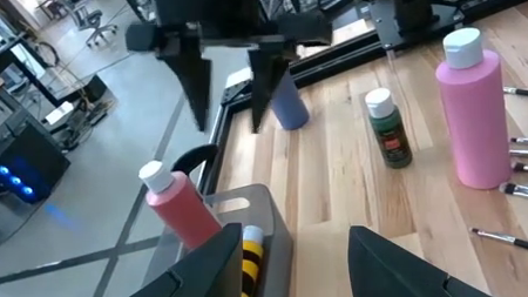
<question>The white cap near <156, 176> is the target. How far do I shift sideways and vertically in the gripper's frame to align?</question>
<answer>100 mm left / 48 mm down</answer>
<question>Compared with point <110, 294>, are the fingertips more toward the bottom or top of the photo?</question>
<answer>Top</answer>
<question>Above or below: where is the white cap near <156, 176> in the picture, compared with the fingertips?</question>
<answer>Above</answer>
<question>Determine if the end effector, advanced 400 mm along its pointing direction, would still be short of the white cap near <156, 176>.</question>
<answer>No</answer>
